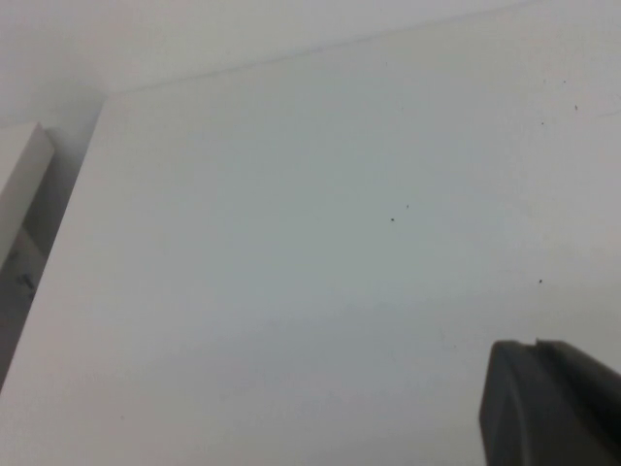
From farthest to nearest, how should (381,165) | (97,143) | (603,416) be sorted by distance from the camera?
(97,143), (381,165), (603,416)

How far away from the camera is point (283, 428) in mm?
265

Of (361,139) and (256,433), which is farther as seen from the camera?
(361,139)

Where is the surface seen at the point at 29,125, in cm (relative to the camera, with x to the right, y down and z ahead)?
(-25.7, -10.3, 54.1)

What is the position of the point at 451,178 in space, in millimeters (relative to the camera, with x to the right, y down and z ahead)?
(87, -38, 369)

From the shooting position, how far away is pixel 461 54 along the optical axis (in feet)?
1.572

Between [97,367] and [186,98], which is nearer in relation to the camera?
[97,367]

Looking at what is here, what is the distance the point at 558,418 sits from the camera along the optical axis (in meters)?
0.085

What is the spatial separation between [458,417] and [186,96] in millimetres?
378

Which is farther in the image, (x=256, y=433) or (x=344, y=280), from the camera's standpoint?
(x=344, y=280)

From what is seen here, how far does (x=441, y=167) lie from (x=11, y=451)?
28.7cm

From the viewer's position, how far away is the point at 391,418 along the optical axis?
0.849 ft

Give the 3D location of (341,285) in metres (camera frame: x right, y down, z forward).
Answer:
(0.015, 0.026, 0.322)

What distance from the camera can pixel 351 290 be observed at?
0.317 metres

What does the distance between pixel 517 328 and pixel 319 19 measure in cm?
34.8

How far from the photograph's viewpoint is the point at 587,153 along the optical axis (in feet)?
1.188

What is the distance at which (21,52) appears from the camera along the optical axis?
0.520 m

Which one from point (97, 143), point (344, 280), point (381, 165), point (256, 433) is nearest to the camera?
point (256, 433)

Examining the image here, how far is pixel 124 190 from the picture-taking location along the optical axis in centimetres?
43.2

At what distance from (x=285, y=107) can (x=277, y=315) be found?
0.217m

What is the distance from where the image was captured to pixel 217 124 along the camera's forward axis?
476mm

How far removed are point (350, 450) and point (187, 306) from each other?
0.129 m

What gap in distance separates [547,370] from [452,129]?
32.8 centimetres
